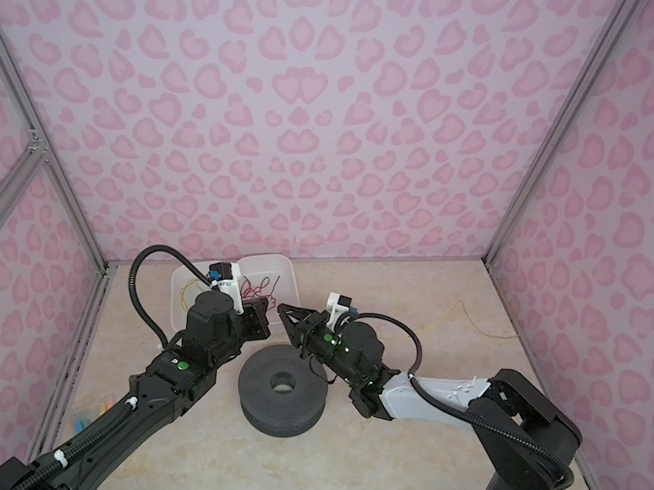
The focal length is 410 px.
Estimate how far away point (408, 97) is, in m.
0.91
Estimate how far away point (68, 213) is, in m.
1.08
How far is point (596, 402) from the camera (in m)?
0.88
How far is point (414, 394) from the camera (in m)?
0.61
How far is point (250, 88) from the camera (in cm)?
89.4
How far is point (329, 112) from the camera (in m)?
0.94
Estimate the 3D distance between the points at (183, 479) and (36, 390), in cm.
42.6
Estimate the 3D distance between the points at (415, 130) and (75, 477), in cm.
96.0
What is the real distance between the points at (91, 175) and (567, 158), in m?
1.14
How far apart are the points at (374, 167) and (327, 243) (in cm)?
26.6
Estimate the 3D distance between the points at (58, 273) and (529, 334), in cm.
126.3
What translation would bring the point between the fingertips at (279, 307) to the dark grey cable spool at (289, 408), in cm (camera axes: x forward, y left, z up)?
4.1, -2.2, -21.4
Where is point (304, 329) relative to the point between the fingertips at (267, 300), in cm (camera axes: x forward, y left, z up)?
-5.7, -6.8, -5.1
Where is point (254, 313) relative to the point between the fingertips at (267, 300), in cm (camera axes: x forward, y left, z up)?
-10.6, 1.9, -2.2
